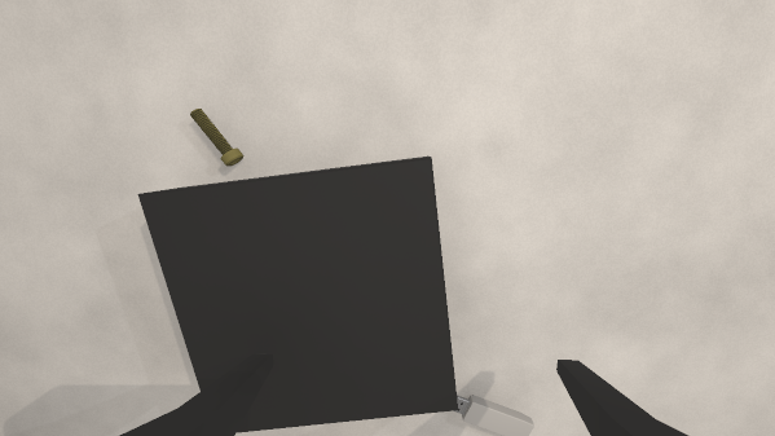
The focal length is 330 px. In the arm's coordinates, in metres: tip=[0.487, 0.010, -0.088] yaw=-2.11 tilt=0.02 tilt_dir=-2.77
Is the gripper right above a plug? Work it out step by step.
Plug: pixel (494, 417)
Spot straight below the gripper: (413, 350)
Gap right in the picture ≈ 0.039 m
Gap up in the picture ≈ -0.046 m
Picture right, in the arm's axes = (cos(yaw), sin(yaw)) = (cos(-2.11), sin(-2.11)) = (-0.513, -0.858)
Picture up, in the arm's axes = (-sin(yaw), cos(yaw)) = (0.858, -0.513)
Move = gap right × picture right + gap up × picture up = 0.039 × (-0.513, -0.858) + (-0.046) × (0.858, -0.513) = (-0.059, -0.010) m
Goal = tip + move = (0.487, 0.010) + (-0.059, -0.010) = (0.428, 0.000) m
Distance to move = √((-0.059)² + (-0.010)²) = 0.060 m
Lined up (within 0.02 m)? 0.060 ≥ 0.02, so no
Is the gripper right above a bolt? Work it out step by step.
Bolt: pixel (218, 139)
Spot straight below the gripper: (413, 350)
Gap right in the picture ≈ -0.076 m
Gap up in the picture ≈ 0.079 m
Picture right, in the arm's axes = (cos(yaw), sin(yaw)) = (cos(-2.11), sin(-2.11)) = (-0.513, -0.858)
Picture up, in the arm's axes = (-sin(yaw), cos(yaw)) = (0.858, -0.513)
Move = gap right × picture right + gap up × picture up = -0.076 × (-0.513, -0.858) + 0.079 × (0.858, -0.513) = (0.107, 0.025) m
Goal = tip + move = (0.487, 0.010) + (0.107, 0.025) = (0.594, 0.035) m
Distance to move = √(0.107² + 0.025²) = 0.110 m
Lined up (within 0.02 m)? 0.110 ≥ 0.02, so no
